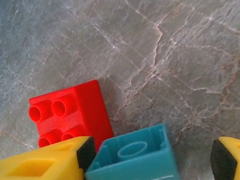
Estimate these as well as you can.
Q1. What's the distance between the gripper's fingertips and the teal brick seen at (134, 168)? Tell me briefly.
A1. 1.9cm, roughly.

